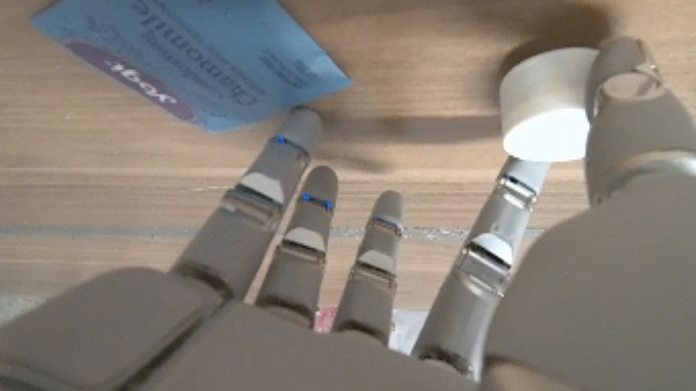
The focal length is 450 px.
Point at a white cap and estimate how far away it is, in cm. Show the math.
Location: (543, 105)
Endpoints: (548, 52), (548, 162)
Size in pixels = 162 - 52 = 110 px
Real size: about 3.2 cm
Depth = focal length * real size / size in pixels = 450 * 3.2 / 110 = 13.1 cm
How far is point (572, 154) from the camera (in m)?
0.147
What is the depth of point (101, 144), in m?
0.205
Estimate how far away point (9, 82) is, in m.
0.167
